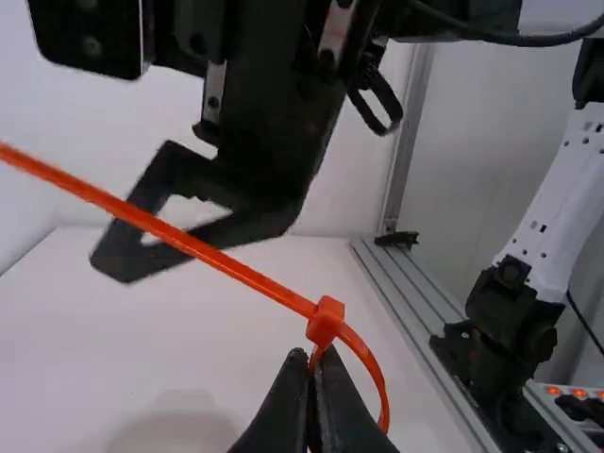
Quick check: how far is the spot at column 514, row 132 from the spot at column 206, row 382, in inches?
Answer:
Approximately 35.5 in.
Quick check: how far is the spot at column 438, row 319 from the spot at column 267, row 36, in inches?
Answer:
Approximately 22.2 in.
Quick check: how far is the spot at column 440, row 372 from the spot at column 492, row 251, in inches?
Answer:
Approximately 26.0 in.
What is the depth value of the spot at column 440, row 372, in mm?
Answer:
About 505 mm.
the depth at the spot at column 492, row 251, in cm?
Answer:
Looks like 105.4 cm.
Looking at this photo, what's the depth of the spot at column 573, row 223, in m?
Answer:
Looks like 0.358 m.
